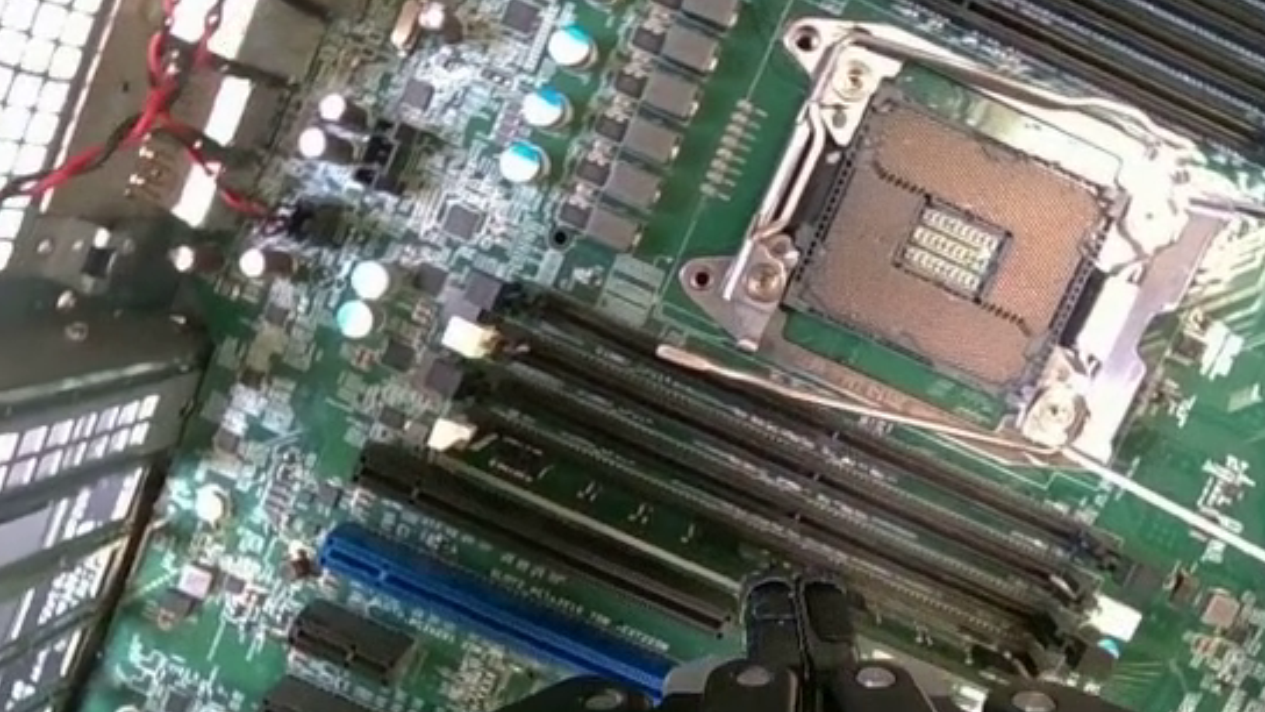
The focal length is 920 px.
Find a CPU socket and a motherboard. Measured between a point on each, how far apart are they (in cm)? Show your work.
CPU socket: at (1010, 240), depth ≈ 19.8 cm
Motherboard: at (828, 180), depth ≈ 19.9 cm
Offset in the image plane ≈ 4.1 cm
Depth offset = 19.9 − 19.8 = 0.1 cm
Total distance = √(offset in the image plane² + depth offset²) = √(4.1² + 0.1²) = 4.1 cm
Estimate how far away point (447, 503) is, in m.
0.199
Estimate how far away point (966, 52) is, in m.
0.197
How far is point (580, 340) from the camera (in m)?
0.205
